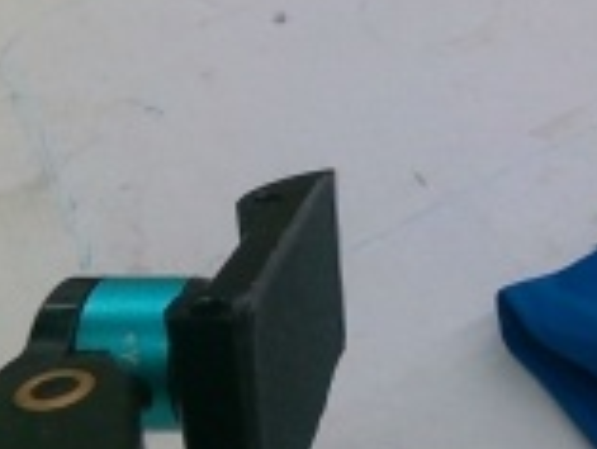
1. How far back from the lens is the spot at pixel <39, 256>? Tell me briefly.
I'd say 9.8 in.
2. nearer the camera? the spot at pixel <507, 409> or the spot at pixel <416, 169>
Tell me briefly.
The nearer one is the spot at pixel <507, 409>.
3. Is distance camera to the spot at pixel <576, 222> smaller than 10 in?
Yes
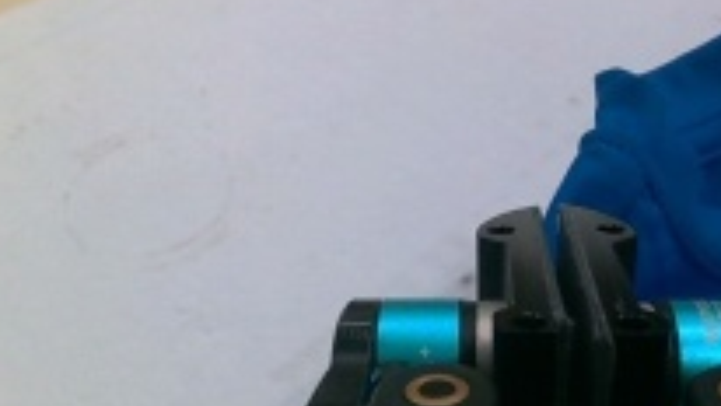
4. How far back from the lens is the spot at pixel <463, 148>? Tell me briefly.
I'd say 9.7 in.
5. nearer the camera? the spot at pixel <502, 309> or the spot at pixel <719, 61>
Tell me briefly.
The nearer one is the spot at pixel <502, 309>.
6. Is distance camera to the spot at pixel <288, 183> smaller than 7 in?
No
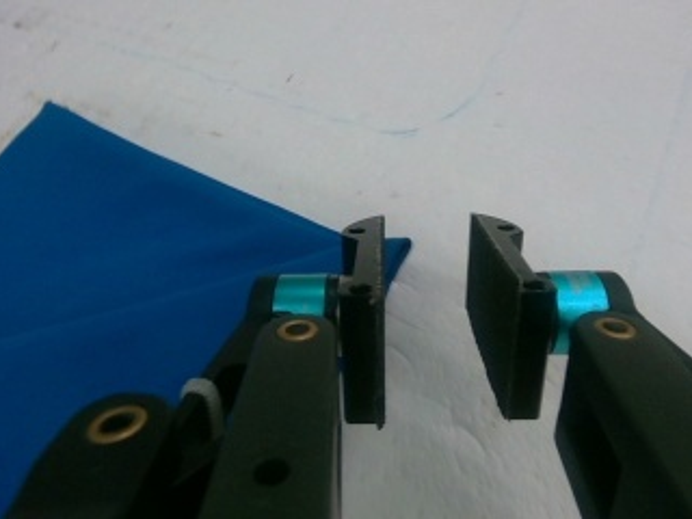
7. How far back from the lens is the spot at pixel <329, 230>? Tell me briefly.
I'd say 6.3 in.
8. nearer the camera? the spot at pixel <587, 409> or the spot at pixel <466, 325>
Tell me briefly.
The nearer one is the spot at pixel <587, 409>.
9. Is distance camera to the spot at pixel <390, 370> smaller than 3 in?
No
